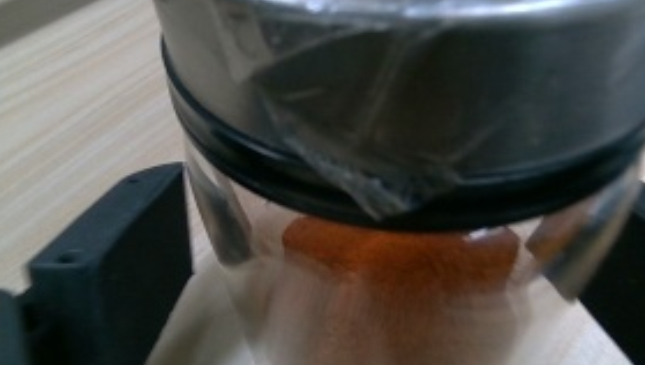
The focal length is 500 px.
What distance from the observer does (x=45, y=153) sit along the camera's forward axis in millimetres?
181

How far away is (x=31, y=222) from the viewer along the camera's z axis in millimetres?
160

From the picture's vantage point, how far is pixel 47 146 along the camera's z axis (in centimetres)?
18.4

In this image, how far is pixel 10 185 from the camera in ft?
0.562
